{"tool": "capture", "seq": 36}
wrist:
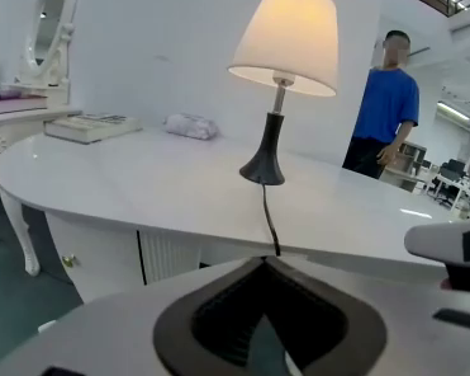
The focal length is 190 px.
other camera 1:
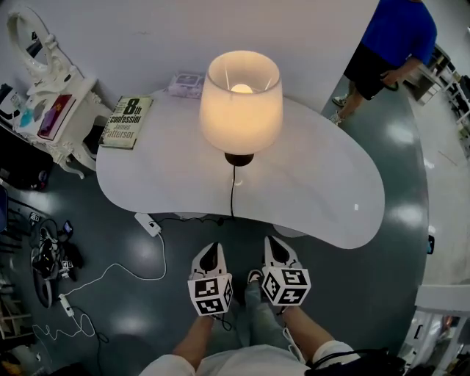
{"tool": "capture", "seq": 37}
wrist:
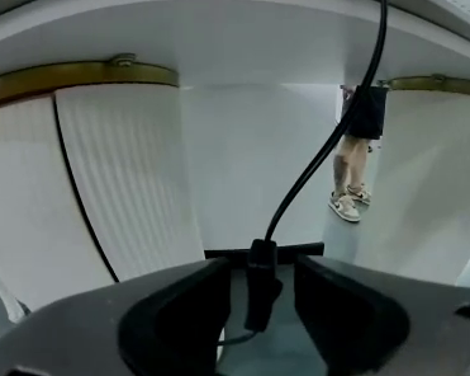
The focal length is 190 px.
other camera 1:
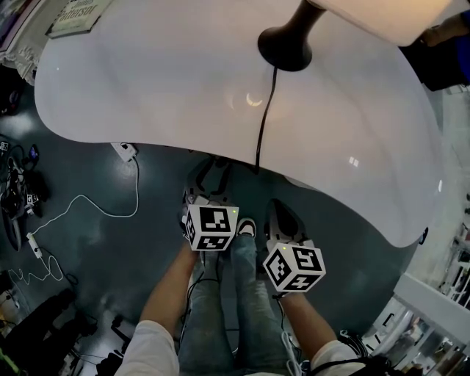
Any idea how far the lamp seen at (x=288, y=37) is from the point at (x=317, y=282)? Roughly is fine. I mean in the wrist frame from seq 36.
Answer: 309 millimetres
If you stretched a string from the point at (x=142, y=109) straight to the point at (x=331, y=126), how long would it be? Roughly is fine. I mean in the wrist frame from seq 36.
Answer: 769 millimetres
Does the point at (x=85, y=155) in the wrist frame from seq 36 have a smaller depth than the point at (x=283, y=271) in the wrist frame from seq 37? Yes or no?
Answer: Yes
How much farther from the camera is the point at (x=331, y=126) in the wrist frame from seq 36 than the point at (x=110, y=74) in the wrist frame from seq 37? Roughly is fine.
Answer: 464 millimetres
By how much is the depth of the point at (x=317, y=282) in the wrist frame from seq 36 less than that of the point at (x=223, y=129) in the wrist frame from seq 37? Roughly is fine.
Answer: 536 millimetres
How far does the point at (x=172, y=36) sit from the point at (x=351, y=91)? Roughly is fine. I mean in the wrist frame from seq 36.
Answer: 719 millimetres
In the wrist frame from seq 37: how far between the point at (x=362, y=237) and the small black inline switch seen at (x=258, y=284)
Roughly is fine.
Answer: 489 millimetres
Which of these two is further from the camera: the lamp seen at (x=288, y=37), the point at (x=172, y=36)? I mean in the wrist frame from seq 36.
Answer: The point at (x=172, y=36)
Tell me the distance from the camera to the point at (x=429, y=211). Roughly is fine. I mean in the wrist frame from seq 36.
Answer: 375 millimetres
